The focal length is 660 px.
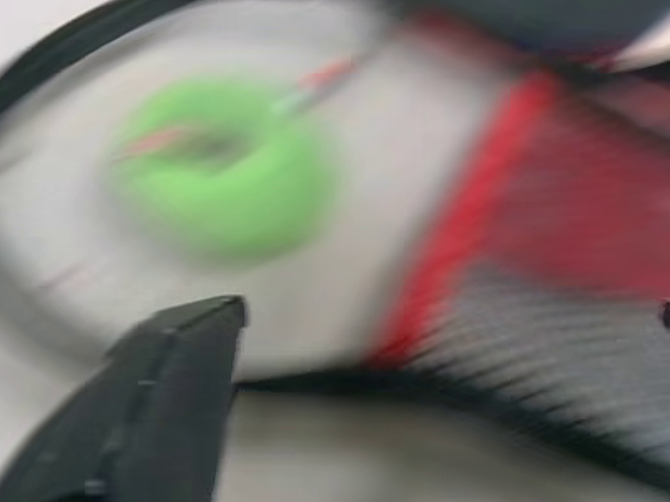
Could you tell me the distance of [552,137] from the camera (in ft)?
0.66

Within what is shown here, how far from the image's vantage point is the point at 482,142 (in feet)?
0.67

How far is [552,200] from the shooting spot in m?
0.19

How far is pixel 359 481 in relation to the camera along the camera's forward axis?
0.14 m

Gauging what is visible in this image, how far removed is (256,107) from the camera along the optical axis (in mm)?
206

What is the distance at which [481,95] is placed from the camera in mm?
228

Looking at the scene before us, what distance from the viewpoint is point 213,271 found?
0.18m

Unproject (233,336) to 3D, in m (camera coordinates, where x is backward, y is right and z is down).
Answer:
(-0.103, -0.015, 0.013)

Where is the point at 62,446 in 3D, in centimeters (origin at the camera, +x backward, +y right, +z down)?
(-6.6, -2.6, 1.9)

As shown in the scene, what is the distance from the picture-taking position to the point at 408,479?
0.466ft

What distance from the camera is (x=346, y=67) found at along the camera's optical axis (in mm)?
238

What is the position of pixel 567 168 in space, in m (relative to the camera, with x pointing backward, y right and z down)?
(-0.193, 0.071, -0.025)
